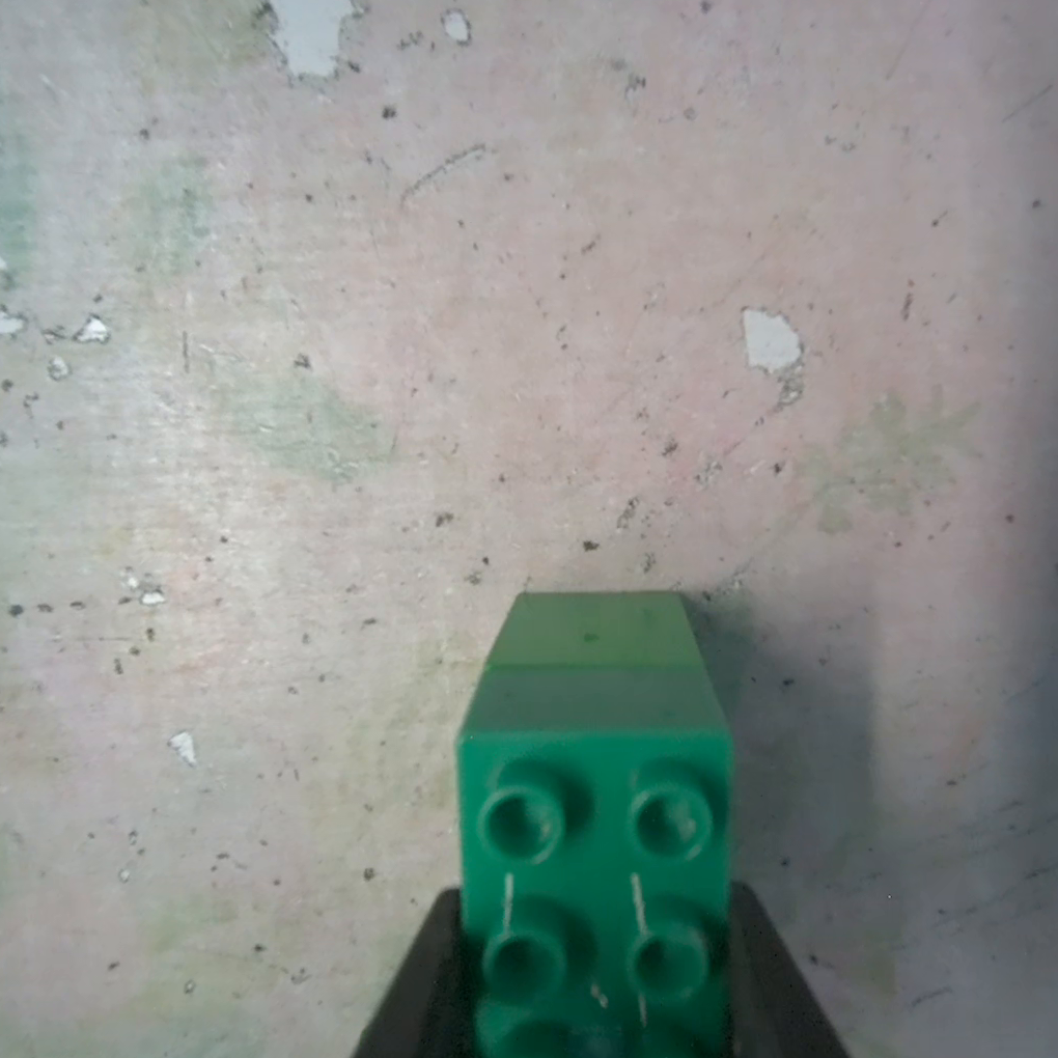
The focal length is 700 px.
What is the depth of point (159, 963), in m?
0.151
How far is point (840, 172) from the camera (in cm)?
12.4
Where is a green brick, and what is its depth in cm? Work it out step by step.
Position in the image: (591, 743)
Endpoints: (463, 855), (729, 855)
Apparent size = 729 − 463 = 266 px
Real size ≈ 3.1 cm
Depth = focal length × real size / apparent size = 700 × 3.1 / 266 = 8.2 cm
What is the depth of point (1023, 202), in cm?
12.5
